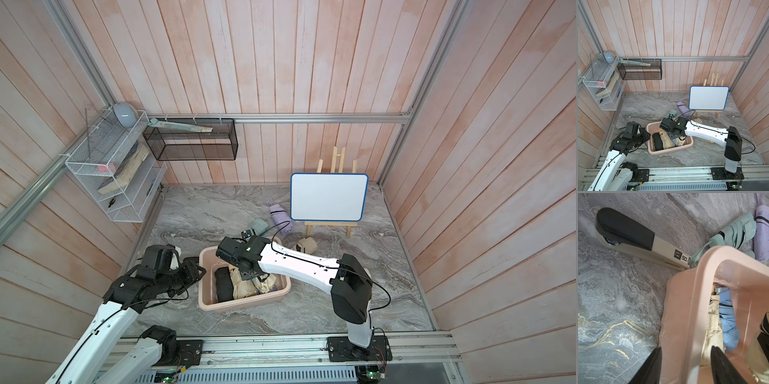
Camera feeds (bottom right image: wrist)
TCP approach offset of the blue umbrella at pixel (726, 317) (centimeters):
15
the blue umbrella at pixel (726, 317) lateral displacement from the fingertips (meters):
0.10 right
